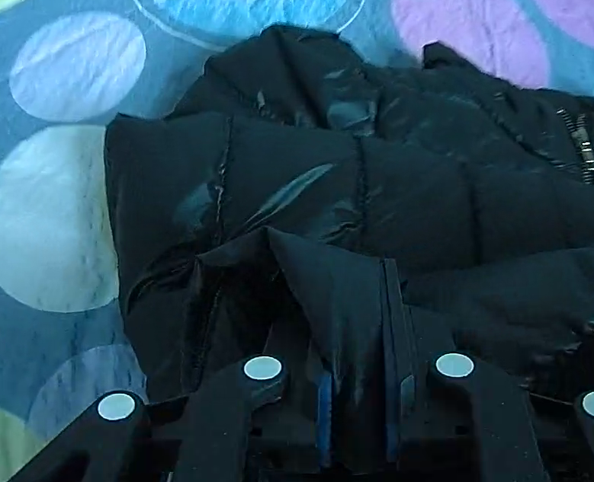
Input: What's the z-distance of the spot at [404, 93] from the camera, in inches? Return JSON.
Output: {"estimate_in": 7.7}
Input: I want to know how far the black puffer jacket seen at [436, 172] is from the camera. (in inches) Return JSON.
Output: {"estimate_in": 6.8}
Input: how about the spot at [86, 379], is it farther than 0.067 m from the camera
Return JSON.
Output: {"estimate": true}
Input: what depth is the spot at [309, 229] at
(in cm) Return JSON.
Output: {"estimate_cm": 15.9}
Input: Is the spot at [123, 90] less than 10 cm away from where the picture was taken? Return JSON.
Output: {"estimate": false}
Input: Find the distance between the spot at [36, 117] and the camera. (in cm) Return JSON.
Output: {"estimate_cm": 20.0}
